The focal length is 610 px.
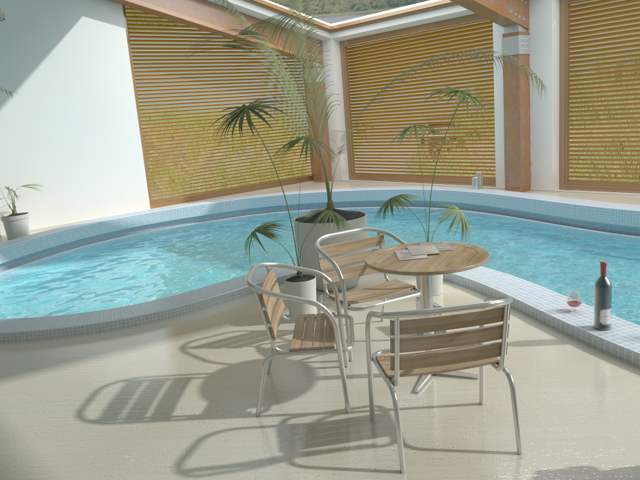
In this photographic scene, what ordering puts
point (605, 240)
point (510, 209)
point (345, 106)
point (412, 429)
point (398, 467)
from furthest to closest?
point (345, 106), point (510, 209), point (605, 240), point (412, 429), point (398, 467)

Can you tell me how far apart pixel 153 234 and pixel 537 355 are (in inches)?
311

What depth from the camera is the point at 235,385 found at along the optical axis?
369 cm

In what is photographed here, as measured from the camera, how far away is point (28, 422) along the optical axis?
343 cm

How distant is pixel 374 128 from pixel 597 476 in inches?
444

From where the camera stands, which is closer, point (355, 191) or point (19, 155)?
point (19, 155)

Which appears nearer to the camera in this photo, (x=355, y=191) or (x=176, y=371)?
(x=176, y=371)

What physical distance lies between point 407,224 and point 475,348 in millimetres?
6889

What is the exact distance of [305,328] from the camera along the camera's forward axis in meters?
3.54

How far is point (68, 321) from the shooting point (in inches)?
195

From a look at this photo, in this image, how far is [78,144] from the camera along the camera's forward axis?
10.5 metres

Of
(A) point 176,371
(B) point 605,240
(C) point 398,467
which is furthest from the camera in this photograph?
(B) point 605,240

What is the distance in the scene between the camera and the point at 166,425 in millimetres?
3278

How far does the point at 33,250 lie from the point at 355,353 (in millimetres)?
6676

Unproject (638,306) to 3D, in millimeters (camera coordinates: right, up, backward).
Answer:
(2696, -566, -5189)

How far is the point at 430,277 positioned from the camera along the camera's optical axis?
138 inches

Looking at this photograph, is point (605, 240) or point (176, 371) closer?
point (176, 371)

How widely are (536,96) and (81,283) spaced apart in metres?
7.36

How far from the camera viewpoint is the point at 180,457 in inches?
116

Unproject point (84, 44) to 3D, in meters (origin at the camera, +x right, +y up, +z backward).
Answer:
(-4.01, 3.32, -10.44)

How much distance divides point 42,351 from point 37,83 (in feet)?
22.8

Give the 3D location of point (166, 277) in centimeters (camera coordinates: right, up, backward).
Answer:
(-187, -46, -746)

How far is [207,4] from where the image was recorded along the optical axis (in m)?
11.5
